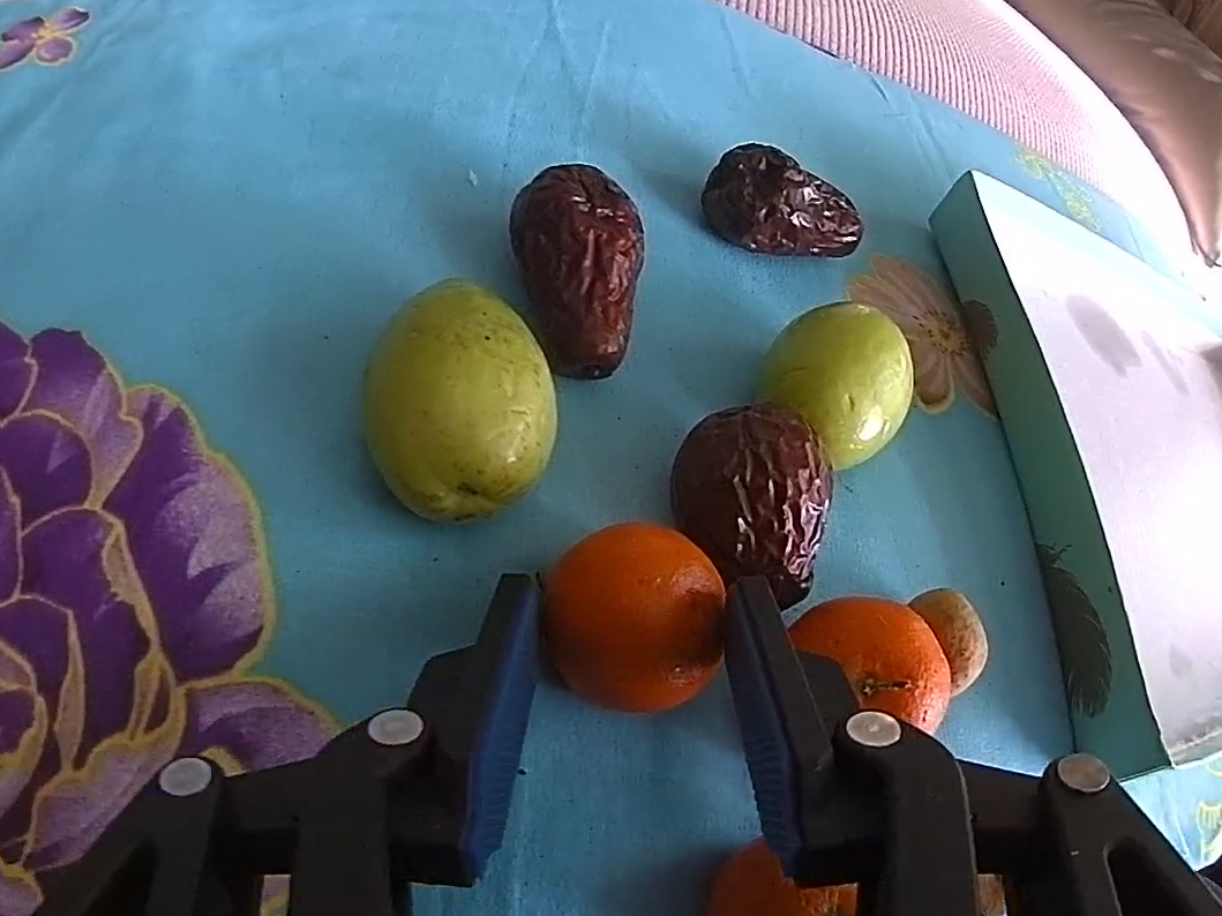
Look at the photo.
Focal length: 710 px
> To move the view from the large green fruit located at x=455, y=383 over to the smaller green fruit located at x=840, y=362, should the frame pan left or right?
right
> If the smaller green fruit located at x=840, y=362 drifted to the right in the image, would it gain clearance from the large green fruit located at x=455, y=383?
yes
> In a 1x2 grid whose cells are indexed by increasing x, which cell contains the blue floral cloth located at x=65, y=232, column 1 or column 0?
column 0
